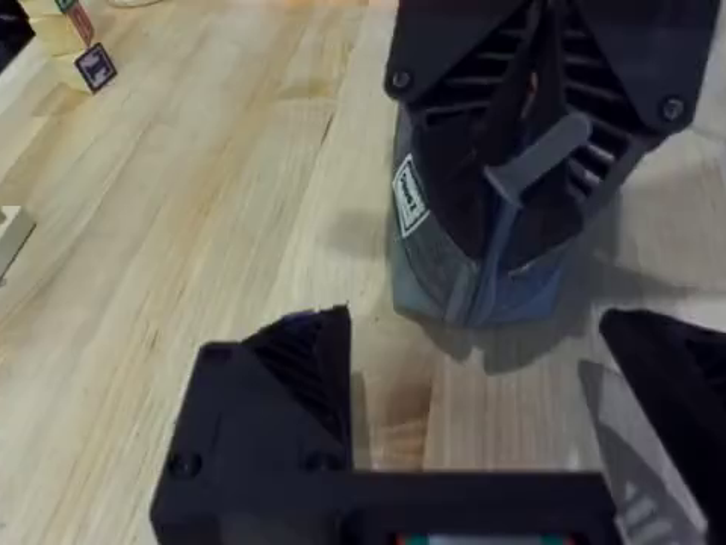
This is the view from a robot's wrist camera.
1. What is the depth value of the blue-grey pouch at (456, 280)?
225 mm
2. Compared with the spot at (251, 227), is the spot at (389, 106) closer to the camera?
no
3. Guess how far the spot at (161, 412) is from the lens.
260 mm
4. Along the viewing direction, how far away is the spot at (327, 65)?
410 mm
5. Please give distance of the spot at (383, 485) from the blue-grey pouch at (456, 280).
130 mm
